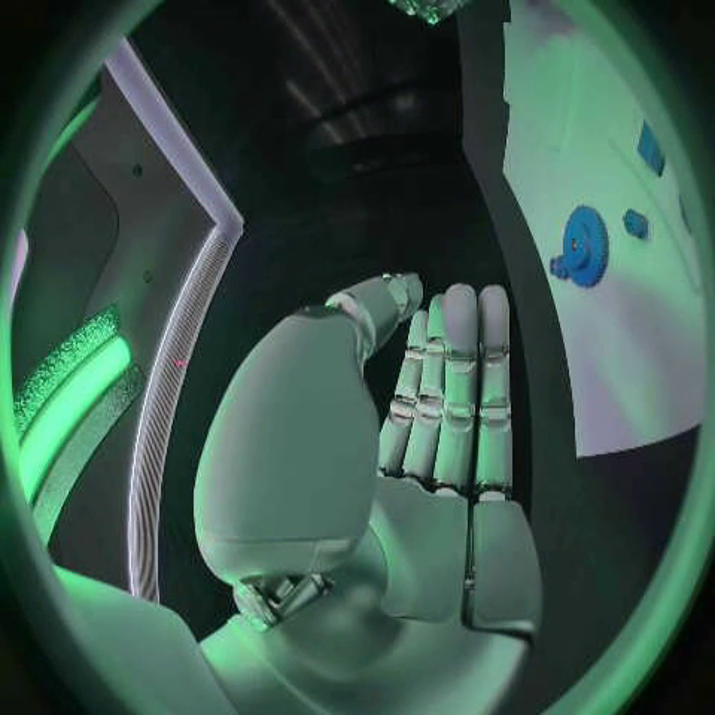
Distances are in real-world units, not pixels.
Straight-line distance, the point at (x=198, y=291) to the point at (x=218, y=255): 1.0 ft.
In camera coordinates, the point at (x=198, y=291) has a depth of 4.2 ft.
The distance from the camera to the point at (x=218, y=255) comes out to 4.6 ft.
